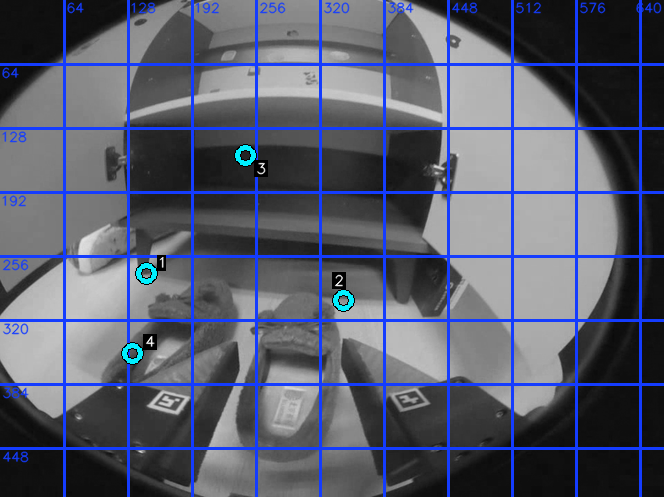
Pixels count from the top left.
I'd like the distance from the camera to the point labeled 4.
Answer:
124 mm.
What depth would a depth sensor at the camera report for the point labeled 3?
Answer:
470 mm.
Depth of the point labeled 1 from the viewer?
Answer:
293 mm.
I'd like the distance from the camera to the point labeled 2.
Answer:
337 mm.
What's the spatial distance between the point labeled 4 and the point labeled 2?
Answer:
299 mm.
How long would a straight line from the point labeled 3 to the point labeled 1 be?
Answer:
381 mm.
